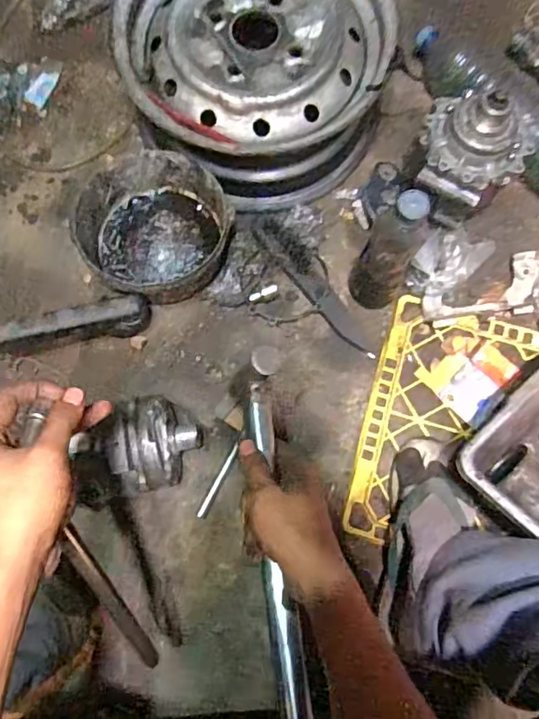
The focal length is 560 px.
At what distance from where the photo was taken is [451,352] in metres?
0.743

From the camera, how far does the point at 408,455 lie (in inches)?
28.01

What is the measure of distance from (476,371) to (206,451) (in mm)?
367

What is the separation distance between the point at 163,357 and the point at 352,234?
12.12 inches

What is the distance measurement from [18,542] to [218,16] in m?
0.662

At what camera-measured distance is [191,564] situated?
0.694 m

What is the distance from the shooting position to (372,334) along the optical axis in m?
0.752

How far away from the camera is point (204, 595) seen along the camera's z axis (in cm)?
68.7

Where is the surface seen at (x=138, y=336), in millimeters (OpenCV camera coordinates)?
(-175, -31, 749)

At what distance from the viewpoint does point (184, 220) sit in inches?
30.61

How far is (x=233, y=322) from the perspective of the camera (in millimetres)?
755

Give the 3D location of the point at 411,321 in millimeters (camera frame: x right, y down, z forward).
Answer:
(190, -51, 751)

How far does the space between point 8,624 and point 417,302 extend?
59.6 cm

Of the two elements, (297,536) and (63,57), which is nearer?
(297,536)

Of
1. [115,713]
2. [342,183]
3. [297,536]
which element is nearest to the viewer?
[297,536]

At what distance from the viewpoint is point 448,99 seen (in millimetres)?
694

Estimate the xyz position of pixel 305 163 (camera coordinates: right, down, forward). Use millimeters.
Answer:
(49, -267, 768)

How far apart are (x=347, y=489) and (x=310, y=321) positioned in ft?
0.730

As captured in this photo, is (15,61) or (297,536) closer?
(297,536)

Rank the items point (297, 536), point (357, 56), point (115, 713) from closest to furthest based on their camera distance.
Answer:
point (297, 536)
point (115, 713)
point (357, 56)

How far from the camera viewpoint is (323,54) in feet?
2.251

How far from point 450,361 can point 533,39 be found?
50.5 cm

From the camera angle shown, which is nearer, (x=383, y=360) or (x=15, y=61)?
(x=383, y=360)
